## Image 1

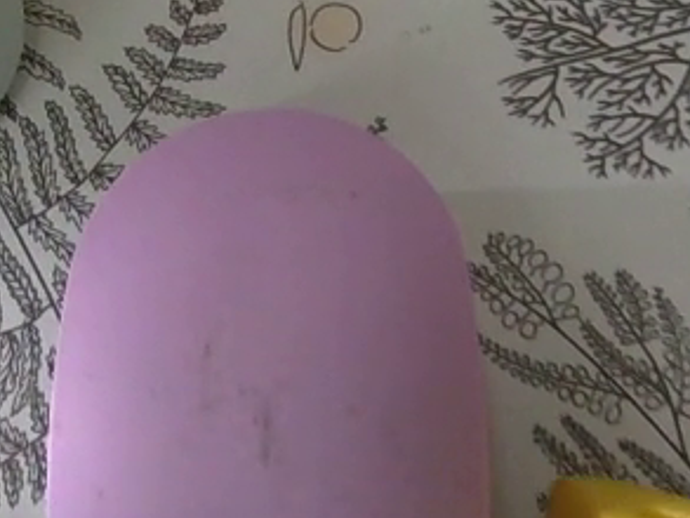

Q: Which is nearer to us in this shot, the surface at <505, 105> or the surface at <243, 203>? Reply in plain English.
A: It looks like the surface at <243, 203> is nearer.
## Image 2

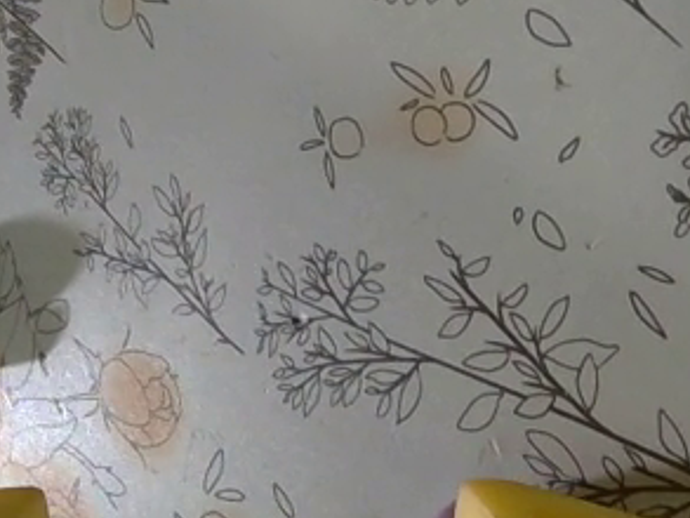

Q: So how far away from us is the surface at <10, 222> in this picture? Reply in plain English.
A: Somewhere near 0.169m.
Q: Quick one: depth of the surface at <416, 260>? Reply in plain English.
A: Roughly 0.121m.
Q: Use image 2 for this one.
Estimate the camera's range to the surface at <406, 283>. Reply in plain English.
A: Looks like 0.122m.
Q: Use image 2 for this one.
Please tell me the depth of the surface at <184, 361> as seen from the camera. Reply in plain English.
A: Close to 0.145m.
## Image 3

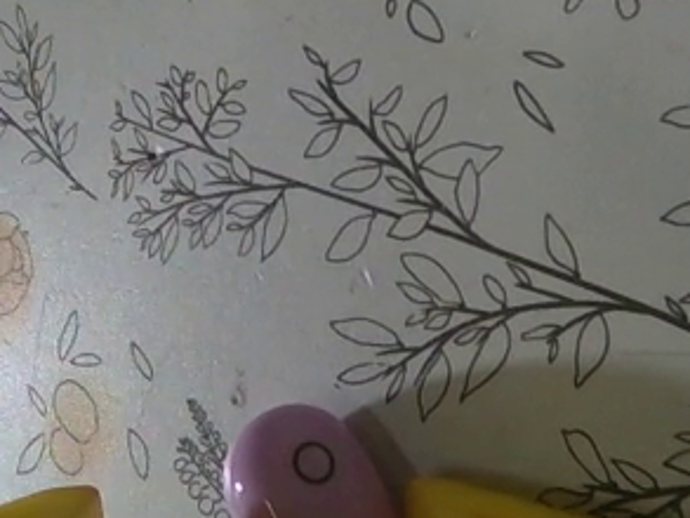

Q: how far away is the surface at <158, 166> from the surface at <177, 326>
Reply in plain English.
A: Roughly 0.020m in a straight line.
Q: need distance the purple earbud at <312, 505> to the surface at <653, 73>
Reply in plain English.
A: Estimated: 0.052m.
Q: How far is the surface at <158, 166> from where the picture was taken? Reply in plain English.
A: The surface at <158, 166> sits about 0.112m away.
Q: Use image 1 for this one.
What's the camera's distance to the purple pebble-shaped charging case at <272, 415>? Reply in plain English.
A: Looks like 0.082m.
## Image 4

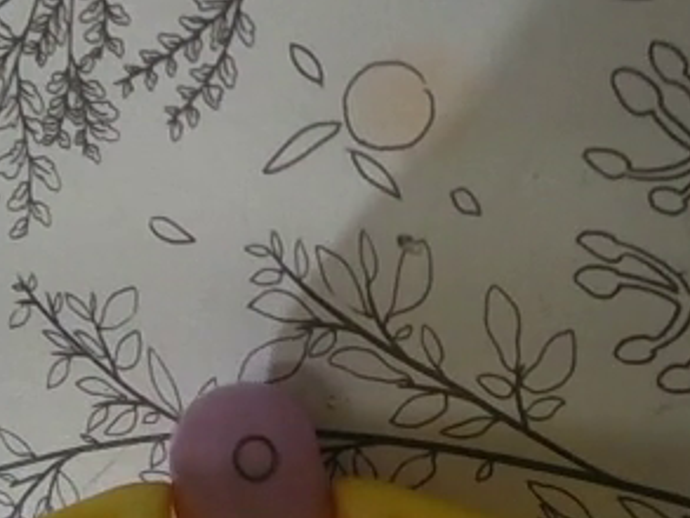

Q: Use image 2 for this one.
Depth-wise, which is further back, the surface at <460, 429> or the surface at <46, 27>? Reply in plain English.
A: I'd go with the surface at <46, 27>.
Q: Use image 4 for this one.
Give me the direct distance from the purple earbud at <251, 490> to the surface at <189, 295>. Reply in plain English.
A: The distance is about 0.022m.
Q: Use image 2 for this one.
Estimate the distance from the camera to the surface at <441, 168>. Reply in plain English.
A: Roughly 0.118m.
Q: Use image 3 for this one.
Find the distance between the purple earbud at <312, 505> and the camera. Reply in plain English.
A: Depth: 0.093m.
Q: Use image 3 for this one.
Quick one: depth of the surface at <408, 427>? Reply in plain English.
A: It's roughly 0.099m from the lens.
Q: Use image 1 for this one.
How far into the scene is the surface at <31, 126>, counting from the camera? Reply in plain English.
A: That's 0.122m.
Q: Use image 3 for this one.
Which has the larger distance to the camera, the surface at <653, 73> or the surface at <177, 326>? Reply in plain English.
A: The surface at <177, 326> is the more distant one.
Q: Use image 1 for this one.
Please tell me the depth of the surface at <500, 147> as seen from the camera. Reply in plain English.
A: Depth: 0.118m.
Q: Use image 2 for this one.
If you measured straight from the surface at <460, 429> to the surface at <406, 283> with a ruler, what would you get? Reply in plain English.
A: Somewhere around 0.019m.
